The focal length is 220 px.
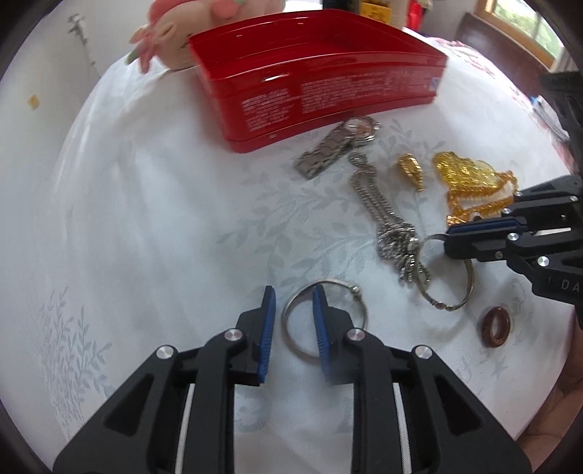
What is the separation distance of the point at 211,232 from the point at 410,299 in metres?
0.133

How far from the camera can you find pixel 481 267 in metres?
0.118

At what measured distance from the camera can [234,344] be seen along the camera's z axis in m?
0.073

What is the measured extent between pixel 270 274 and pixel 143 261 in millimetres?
98

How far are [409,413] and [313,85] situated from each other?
192 mm

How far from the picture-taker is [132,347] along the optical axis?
11.6 cm

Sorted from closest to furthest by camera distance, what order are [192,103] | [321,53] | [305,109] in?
[305,109] → [192,103] → [321,53]

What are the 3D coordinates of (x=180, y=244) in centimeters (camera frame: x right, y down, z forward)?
(-7.8, 0.4, 14.1)

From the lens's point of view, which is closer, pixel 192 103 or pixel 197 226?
pixel 197 226

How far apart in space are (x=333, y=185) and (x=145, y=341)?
6.73 inches

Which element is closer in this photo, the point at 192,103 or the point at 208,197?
the point at 208,197

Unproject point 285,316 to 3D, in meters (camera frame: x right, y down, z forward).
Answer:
(-0.004, 0.043, 0.120)

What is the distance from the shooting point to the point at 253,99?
0.414 feet

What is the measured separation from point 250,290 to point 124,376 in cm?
12.5

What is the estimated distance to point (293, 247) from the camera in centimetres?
13.5

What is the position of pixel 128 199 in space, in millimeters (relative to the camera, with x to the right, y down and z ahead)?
(-151, -37, 163)

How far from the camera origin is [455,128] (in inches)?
6.90

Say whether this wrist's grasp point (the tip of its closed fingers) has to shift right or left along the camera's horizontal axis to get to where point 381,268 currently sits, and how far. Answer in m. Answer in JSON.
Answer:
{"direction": "right", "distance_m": 0.053}

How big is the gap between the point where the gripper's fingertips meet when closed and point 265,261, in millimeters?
27

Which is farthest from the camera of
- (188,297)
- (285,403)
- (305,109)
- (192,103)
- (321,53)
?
(321,53)

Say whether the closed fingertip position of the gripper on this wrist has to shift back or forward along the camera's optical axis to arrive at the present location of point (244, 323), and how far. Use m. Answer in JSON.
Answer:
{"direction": "back", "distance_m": 0.040}

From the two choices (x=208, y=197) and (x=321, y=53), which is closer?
(x=208, y=197)

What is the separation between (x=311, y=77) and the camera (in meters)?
0.127

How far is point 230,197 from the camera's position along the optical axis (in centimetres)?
15.2

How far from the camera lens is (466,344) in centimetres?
10.0

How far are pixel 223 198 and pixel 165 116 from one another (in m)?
0.167

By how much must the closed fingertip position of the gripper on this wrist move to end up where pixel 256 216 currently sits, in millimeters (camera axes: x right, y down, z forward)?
(-23, -50, 14)
